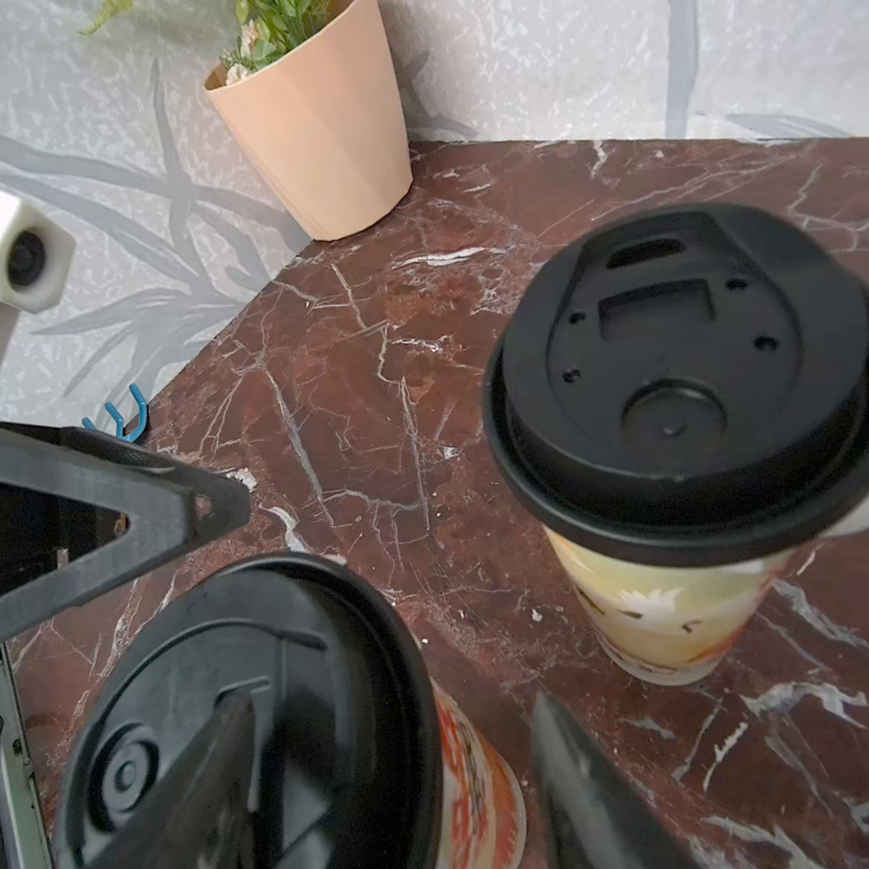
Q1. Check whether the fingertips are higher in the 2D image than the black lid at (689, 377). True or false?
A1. False.

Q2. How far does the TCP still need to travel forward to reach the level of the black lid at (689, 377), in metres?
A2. 0.037 metres or so.

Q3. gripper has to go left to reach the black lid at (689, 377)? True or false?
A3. false

